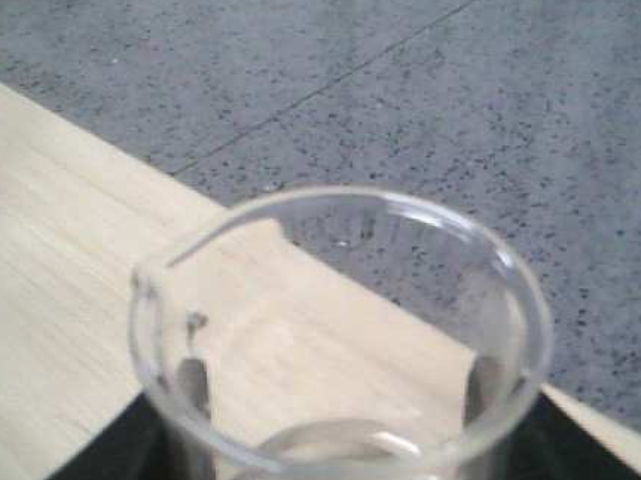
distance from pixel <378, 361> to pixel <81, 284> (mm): 103
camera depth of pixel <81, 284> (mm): 188
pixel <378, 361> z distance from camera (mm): 111
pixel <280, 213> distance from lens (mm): 78
